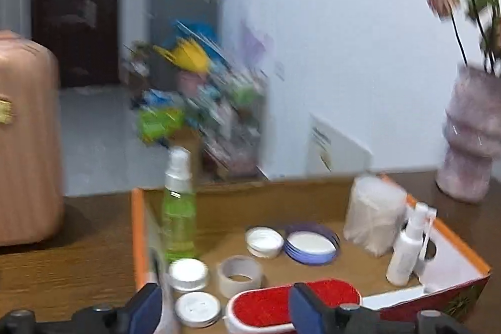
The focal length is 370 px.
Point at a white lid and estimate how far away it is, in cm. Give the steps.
Pixel: (264, 241)
Edge pixels: (245, 242), (284, 242)
Size in the image = 284 - 245 = 39 px
Real size ≈ 4.5 cm
Distance = focal length · real size / size in the image = 370 · 4.5 / 39 = 42.7 cm
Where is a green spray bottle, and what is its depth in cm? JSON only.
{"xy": [178, 210], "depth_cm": 38.3}
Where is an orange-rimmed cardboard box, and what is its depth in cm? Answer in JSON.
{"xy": [455, 245], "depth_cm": 34.8}
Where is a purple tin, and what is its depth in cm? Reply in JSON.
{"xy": [313, 242], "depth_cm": 44.5}
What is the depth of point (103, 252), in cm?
42.1
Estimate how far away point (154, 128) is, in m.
2.684
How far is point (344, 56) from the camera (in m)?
1.296
